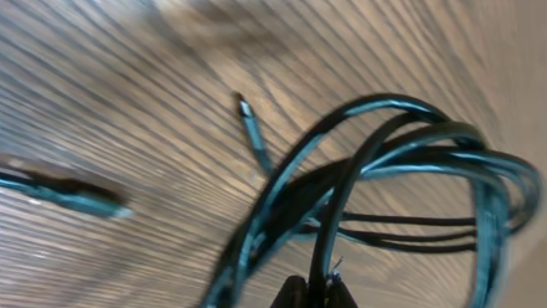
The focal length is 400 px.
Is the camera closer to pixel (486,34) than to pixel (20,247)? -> no
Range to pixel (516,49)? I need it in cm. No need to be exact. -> The distance from the camera to pixel (516,49) comes out to 30 centimetres.
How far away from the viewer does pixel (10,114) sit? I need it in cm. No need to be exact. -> In camera coordinates, pixel (10,114) has a depth of 15 centimetres.
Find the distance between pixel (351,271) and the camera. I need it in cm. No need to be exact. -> Relative to the camera, pixel (351,271) sits at a depth of 36 centimetres.
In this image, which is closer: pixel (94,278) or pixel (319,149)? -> Comparing pixel (94,278) with pixel (319,149), the nearer to the camera is pixel (94,278).
